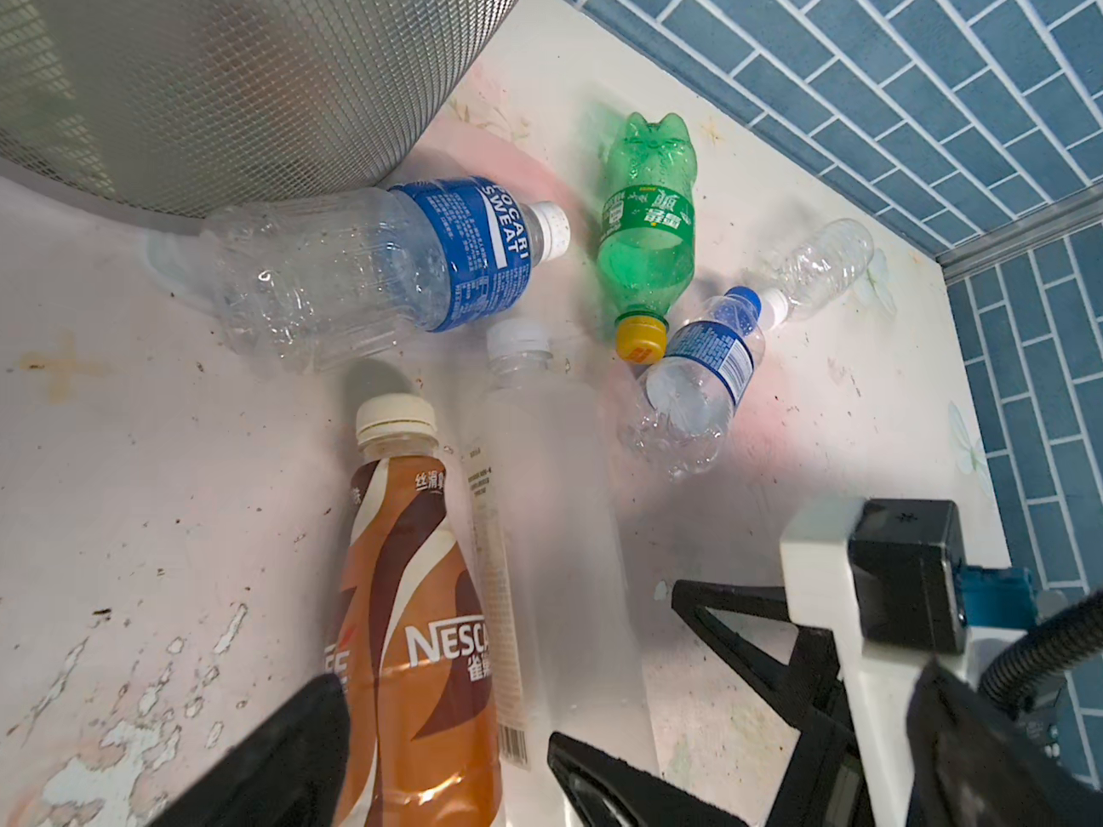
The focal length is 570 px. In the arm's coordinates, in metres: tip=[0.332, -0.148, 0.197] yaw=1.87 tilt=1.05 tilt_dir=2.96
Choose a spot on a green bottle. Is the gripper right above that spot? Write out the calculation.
Green bottle: at (650, 169)
Spot straight below the gripper: (339, 667)
Error right in the image ≈ 0.130 m
Error up in the image ≈ 0.263 m
Image right, in the arm's axes = (cos(yaw), sin(yaw)) = (cos(1.87), sin(1.87)) = (-0.295, 0.956)
Image up, in the arm's axes = (-sin(yaw), cos(yaw)) = (-0.956, -0.295)
Move = error right × image right + error up × image up = 0.130 × (-0.295, 0.956) + 0.263 × (-0.956, -0.295) = (-0.290, 0.047) m
Goal = tip + move = (0.332, -0.148) + (-0.290, 0.047) = (0.042, -0.101) m
Length of the move = √((-0.290)² + 0.047²) = 0.294 m
Lined up (within 0.02 m)? 0.294 ≥ 0.02, so no
